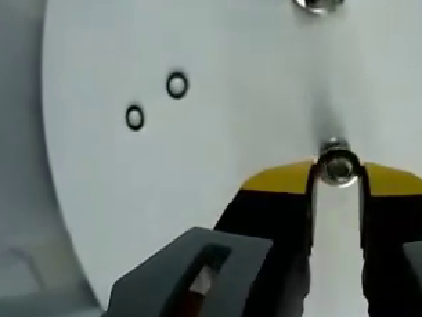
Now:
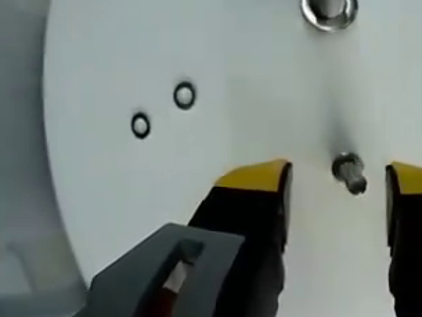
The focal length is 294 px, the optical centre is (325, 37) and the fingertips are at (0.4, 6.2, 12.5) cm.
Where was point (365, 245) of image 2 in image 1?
[344, 244]
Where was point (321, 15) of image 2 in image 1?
out of view
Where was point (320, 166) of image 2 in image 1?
[309, 155]
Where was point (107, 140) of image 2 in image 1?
[102, 135]
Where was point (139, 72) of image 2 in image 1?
[131, 65]
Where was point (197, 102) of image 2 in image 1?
[189, 91]
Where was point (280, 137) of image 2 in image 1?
[270, 126]
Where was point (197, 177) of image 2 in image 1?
[192, 170]
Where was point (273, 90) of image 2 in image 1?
[262, 77]
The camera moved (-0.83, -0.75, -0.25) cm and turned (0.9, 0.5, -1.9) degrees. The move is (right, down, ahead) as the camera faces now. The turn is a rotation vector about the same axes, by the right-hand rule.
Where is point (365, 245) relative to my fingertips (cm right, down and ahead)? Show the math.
In image 1: (344, 244)
Lens distortion: too large to triangulate
Depth ≈ 15.8 cm
Right of the camera ≈ 2.6 cm
Down from the camera ≈ 13.7 cm
Offset = (right, down, depth) - fingertips = (2.6, 13.7, 15.8) - (0.4, 6.2, 12.5) = (2.2, 7.5, 3.3) cm
Between the fingers? no
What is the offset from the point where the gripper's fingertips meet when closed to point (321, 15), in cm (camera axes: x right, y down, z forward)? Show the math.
In image 1: out of view, so can't triangulate
Depth ≈ 18.6 cm
Right of the camera = (x - centre x) * depth / focal length = (321 - 325) * 18.6 / 294 = -0.3 cm
Down from the camera = (y - centre y) * depth / focal length = (15 - 37) * 18.6 / 294 = -1.4 cm
Offset = (right, down, depth) - fingertips = (-0.3, -1.4, 18.6) - (0.4, 6.2, 12.5) = (-0.7, -7.6, 6.1) cm
Between the fingers? no
